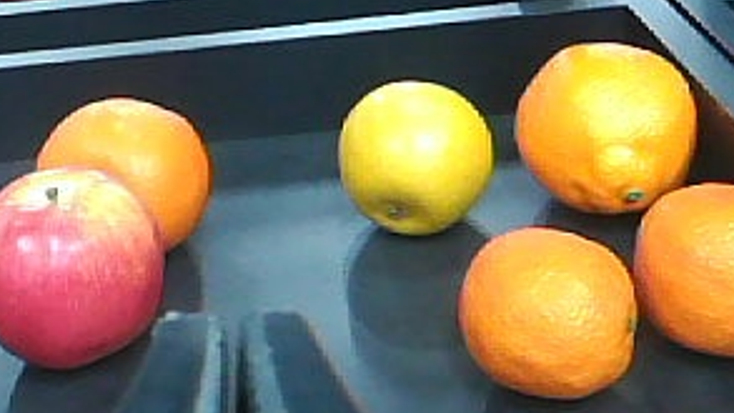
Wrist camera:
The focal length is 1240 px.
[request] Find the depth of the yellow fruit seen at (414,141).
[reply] 64.7cm
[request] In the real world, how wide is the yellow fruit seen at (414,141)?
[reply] 8.2cm
